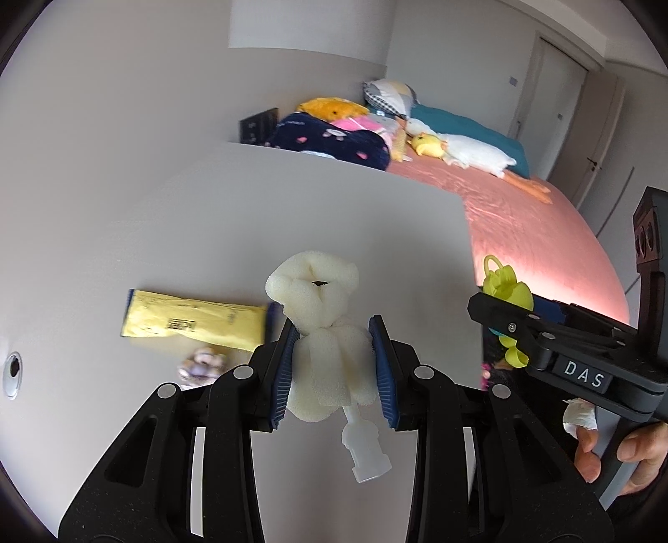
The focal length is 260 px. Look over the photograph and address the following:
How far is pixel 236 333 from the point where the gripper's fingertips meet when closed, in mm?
89

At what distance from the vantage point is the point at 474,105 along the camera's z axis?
85.05 inches

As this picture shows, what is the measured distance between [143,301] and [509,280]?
291 mm

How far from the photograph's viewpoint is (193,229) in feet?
0.904

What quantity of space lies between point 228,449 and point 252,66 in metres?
0.651

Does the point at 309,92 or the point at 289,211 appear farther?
the point at 309,92

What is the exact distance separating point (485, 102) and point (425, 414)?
3.219m

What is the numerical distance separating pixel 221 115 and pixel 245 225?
32.1 cm

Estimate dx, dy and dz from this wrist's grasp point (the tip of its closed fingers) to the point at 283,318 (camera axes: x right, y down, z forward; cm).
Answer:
(-4.4, 0.9, 8.0)

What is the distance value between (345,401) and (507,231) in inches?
44.14

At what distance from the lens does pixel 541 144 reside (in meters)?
2.687

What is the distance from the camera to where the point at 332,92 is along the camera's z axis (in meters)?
0.965

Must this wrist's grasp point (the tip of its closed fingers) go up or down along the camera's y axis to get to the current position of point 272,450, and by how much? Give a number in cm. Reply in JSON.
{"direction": "down", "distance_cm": 8.8}

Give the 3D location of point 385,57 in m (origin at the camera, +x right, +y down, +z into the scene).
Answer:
(0.493, -2.088, 1.911)

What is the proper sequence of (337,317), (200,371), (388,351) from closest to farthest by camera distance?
1. (388,351)
2. (337,317)
3. (200,371)

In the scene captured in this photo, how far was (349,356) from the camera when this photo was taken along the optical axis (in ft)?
0.329

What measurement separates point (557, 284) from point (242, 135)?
1205 millimetres

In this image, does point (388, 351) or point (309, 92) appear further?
point (309, 92)

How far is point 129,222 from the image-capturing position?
0.273 metres

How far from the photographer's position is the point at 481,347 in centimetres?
21.3

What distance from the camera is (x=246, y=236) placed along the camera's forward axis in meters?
0.279

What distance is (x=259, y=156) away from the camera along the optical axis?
0.436 m

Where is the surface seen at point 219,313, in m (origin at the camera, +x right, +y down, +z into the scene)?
(-0.091, 0.036, 0.185)

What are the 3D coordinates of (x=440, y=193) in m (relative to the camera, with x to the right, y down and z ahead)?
(0.183, -0.128, 0.413)

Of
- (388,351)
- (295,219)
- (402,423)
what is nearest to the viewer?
(402,423)

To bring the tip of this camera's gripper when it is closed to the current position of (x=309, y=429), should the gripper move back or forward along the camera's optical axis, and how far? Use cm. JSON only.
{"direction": "forward", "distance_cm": 2.1}
